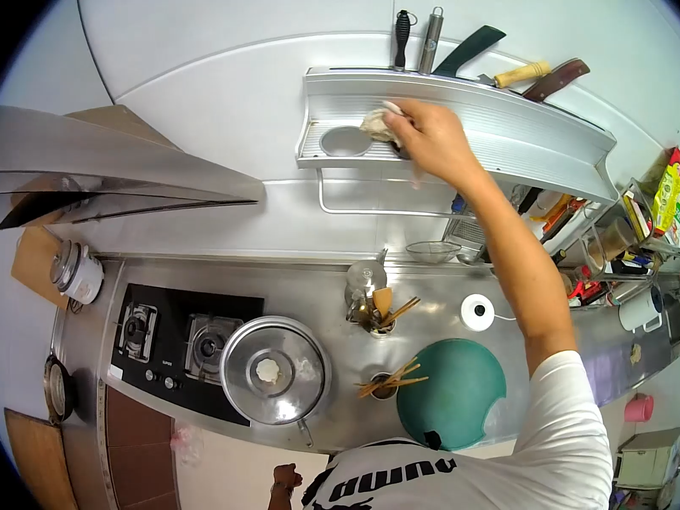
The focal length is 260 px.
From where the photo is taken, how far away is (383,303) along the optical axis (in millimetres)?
648

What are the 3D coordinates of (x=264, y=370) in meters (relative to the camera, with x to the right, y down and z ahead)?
(-0.170, 0.251, 0.520)

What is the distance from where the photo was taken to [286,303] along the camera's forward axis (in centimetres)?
83.9

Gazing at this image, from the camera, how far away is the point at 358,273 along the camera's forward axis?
0.656 m

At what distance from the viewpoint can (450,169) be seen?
249 millimetres

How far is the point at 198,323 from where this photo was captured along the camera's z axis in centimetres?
77.8

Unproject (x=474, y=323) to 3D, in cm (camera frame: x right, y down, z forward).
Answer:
(42.9, 21.8, 73.8)

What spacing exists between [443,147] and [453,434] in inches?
28.09

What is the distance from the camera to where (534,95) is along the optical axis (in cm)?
26.6

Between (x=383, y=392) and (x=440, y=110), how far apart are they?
0.727 m

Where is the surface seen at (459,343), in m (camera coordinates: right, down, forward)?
(0.367, 0.275, 0.716)

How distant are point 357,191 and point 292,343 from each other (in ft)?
1.321

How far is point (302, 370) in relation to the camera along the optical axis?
0.544m

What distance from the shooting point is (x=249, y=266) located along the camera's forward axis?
0.800m

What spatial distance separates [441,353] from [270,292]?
57.4 centimetres

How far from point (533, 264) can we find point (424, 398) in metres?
0.557

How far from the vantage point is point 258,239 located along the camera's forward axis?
2.311ft
